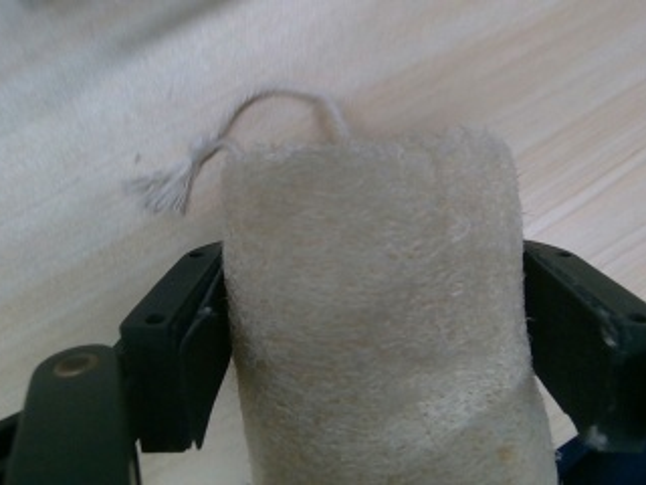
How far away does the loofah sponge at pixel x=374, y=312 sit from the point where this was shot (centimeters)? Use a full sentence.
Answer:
From where the picture was taken, the loofah sponge at pixel x=374, y=312 is about 7.1 centimeters away.
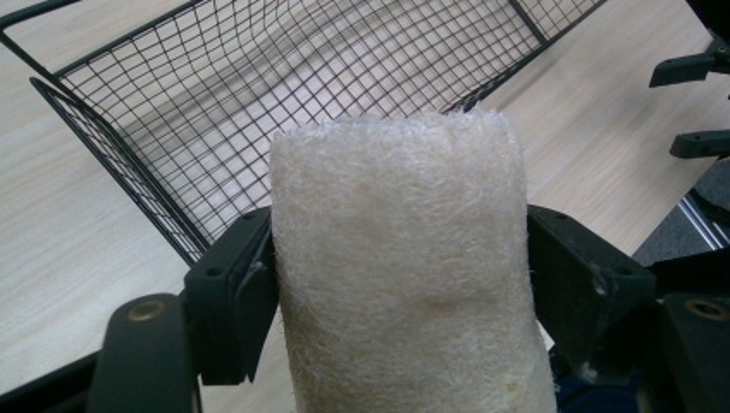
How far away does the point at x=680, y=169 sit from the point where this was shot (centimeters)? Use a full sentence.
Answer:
From where the picture was taken, the point at x=680, y=169 is about 38.4 centimeters away.
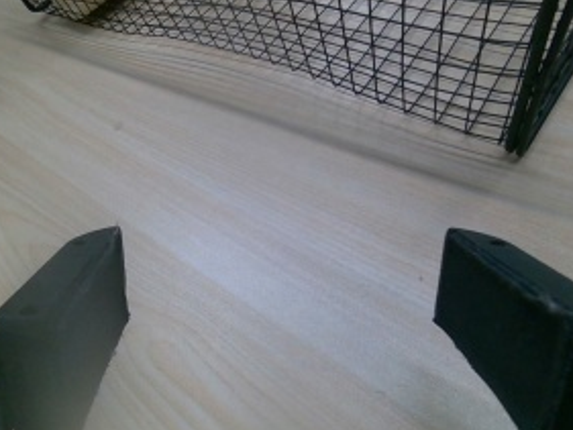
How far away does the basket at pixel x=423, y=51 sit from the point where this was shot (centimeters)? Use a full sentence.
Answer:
From where the picture was taken, the basket at pixel x=423, y=51 is about 21.6 centimeters away.
